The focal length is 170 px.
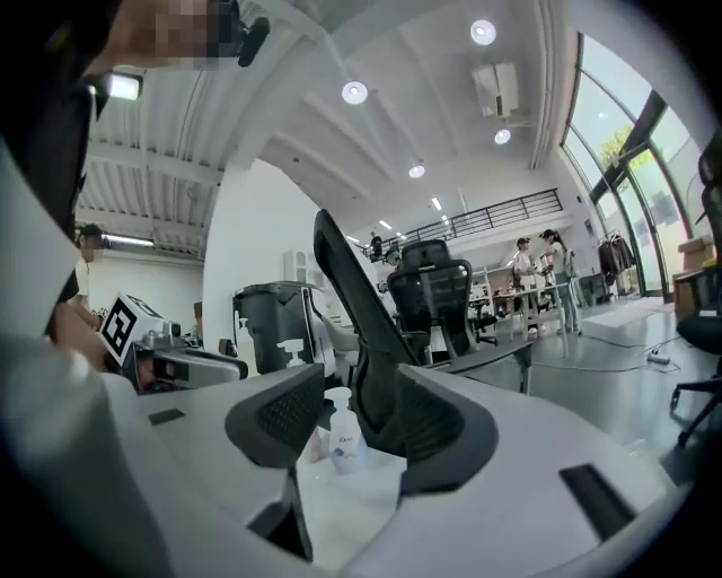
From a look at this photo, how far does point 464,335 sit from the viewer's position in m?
0.927

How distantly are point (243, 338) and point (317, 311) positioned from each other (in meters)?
0.768

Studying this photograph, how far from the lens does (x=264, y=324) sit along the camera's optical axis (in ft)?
3.470

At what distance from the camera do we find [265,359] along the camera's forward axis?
3.322 ft

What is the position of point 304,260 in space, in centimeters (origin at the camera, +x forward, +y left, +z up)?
(269.3, 96.1, 38.4)

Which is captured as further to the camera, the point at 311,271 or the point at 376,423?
the point at 311,271

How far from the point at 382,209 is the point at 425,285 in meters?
6.510

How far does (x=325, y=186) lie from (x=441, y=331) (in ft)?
22.421

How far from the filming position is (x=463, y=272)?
0.885m

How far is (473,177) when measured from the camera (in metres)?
4.470

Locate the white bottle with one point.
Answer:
[345,439]

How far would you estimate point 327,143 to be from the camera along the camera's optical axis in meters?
4.424

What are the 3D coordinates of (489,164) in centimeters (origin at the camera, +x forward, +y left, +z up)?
(405.0, -405.4, 383.5)

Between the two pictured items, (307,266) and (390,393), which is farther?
(307,266)

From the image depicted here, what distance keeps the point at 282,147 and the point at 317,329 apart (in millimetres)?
5569

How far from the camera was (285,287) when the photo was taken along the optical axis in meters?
1.170

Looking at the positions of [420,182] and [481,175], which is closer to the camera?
[481,175]

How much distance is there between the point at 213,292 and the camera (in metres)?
1.183
